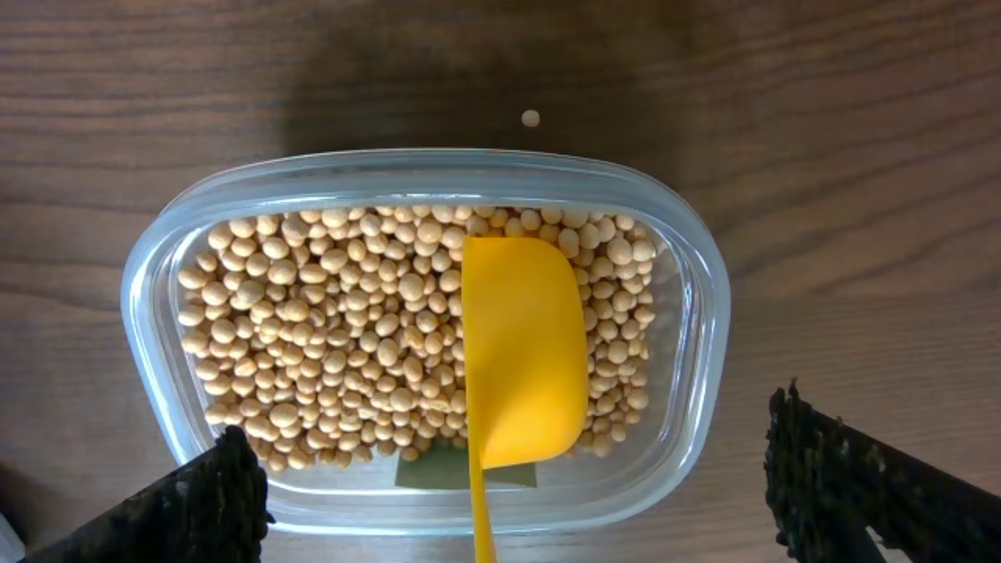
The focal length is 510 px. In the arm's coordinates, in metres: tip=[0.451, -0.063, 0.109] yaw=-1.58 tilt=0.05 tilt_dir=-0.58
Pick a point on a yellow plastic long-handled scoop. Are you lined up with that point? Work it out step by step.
Yellow plastic long-handled scoop: pixel (523, 315)
Spot straight below the gripper: (492, 358)
Gap right in the picture ≈ 0.008 m
Gap up in the picture ≈ 0.010 m
Picture right, in the arm's axes = (cos(yaw), sin(yaw)) = (cos(-1.58), sin(-1.58)) = (-0.009, -1.000)
Picture up, in the arm's axes = (-sin(yaw), cos(yaw)) = (1.000, -0.009)
Move = gap right × picture right + gap up × picture up = 0.008 × (-0.009, -1.000) + 0.010 × (1.000, -0.009) = (0.010, -0.008) m
New position = tip + move = (0.451, -0.063) + (0.010, -0.008) = (0.461, -0.071) m
Distance to move = √(0.010² + (-0.008)²) = 0.013 m
Lined up (within 0.02 m)? 0.013 < 0.02, so yes
